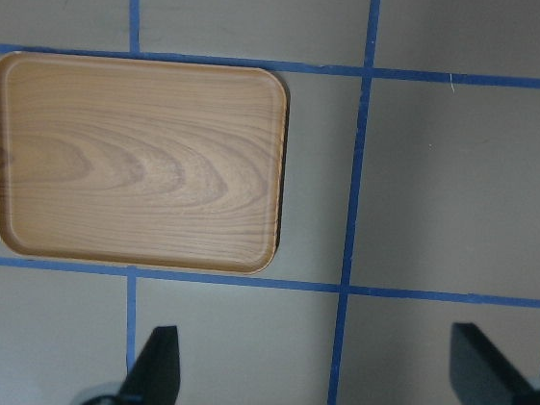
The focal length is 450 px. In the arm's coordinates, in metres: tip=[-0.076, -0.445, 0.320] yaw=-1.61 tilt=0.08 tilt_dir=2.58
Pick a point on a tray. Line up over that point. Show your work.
Tray: at (138, 162)
Going straight down, the gripper lands at: (300, 175)
Error right in the image: about -0.176 m
Error up in the image: about 0.016 m
Image right, in the arm's axes = (cos(yaw), sin(yaw)) = (cos(-1.61), sin(-1.61)) = (-0.039, -0.999)
Image up, in the arm's axes = (-sin(yaw), cos(yaw)) = (0.999, -0.039)
Move = error right * image right + error up * image up = -0.176 * (-0.039, -0.999) + 0.016 * (0.999, -0.039) = (0.023, 0.175) m
Goal = tip + move = (-0.076, -0.445) + (0.023, 0.175) = (-0.053, -0.270) m
Distance to move = sqrt(0.023^2 + 0.175^2) = 0.177 m
Lined up before the move (within 0.02 m)? 0.177 >= 0.02, so no
